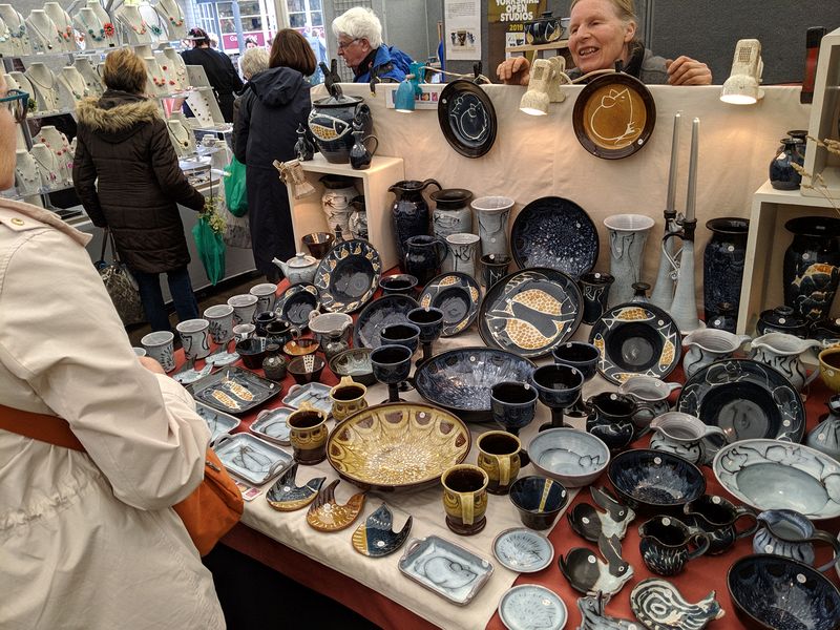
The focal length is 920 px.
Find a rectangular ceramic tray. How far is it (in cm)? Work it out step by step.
Pixel: (440, 571)
Edge pixels: (405, 552), (483, 584)
Apparent size = √((483 - 405)² + (584 - 552)²) = 84 px
True size ≈ 14.1 cm
Distance = focal length × true size / apparent size = 920 × 14.1 / 84 = 154.4 cm
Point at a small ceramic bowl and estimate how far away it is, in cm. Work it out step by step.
Pixel: (655, 480)
Edge pixels: (607, 471), (705, 489)
Apparent size = √((705 - 607)² + (489 - 471)²) = 100 px
True size ≈ 18.0 cm
Distance = focal length × true size / apparent size = 920 × 18.0 / 100 = 165.6 cm
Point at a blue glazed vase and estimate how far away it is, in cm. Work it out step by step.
Pixel: (723, 264)
Edge pixels: (707, 323), (731, 216)
Apparent size = √((731 - 707)² + (323 - 216)²) = 110 px
True size ≈ 24.0 cm
Distance = focal length × true size / apparent size = 920 × 24.0 / 110 = 200.7 cm
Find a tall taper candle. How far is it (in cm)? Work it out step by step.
Pixel: (693, 169)
Edge pixels: (689, 219), (696, 119)
Apparent size = √((696 - 689)² + (219 - 119)²) = 100 px
True size ≈ 21.6 cm
Distance = focal length × true size / apparent size = 920 × 21.6 / 100 = 198.7 cm
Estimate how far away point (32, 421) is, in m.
1.355
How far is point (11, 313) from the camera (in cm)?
126.9
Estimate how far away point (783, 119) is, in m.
1.955
